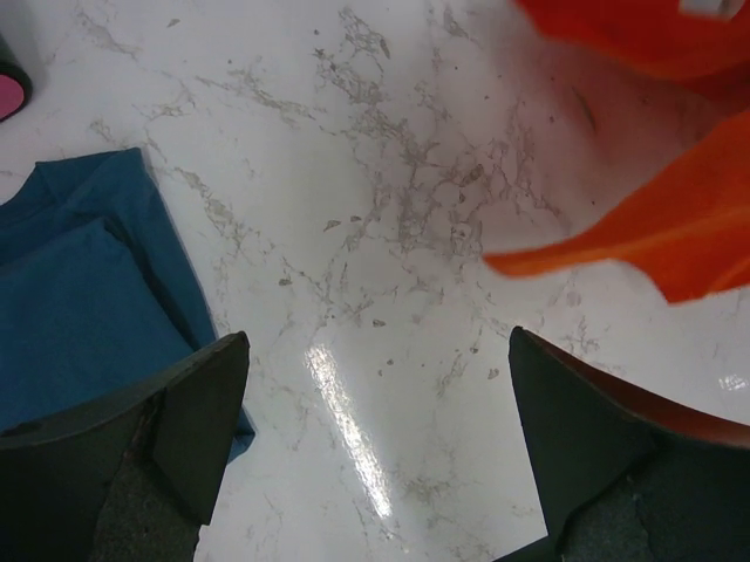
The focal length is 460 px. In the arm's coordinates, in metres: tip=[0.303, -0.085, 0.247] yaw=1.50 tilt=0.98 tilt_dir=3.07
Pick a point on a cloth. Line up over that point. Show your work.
Cloth: at (102, 305)
Spot straight below the gripper: (383, 334)
Gap right in the picture ≈ -0.216 m
Gap up in the picture ≈ 0.025 m
Picture right, in the arm's axes = (cos(yaw), sin(yaw)) = (cos(1.50), sin(1.50)) = (0.071, 0.997)
Picture up, in the arm's axes = (-sin(yaw), cos(yaw)) = (-0.997, 0.071)
Move = gap right × picture right + gap up × picture up = -0.216 × (0.071, 0.997) + 0.025 × (-0.997, 0.071) = (-0.040, -0.214) m
Goal = tip + move = (0.303, -0.085) + (-0.040, -0.214) = (0.263, -0.299) m
Distance to move = √((-0.040)² + (-0.214)²) = 0.218 m
Already lined up (within 0.02 m)? 0.218 ≥ 0.02, so no
